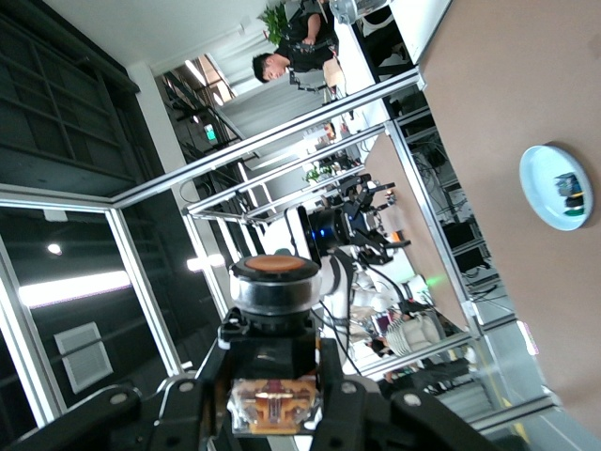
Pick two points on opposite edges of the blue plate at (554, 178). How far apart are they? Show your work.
Physical span ≈ 17.7 cm
Opposite edges: (537, 145), (575, 227)
Span in pixels = √((575 - 537)² + (227 - 145)²) = 90 px
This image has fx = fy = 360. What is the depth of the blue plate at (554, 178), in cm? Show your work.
Depth = focal length × physical span / span in pixels = 360 × 17.7 / 90 = 70.8 cm
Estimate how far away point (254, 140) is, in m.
1.226
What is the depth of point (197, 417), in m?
0.098
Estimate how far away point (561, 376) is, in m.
1.040
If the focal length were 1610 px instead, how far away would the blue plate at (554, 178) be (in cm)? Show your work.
Depth = focal length × physical span / span in pixels = 1610 × 17.7 / 90 = 316.6 cm
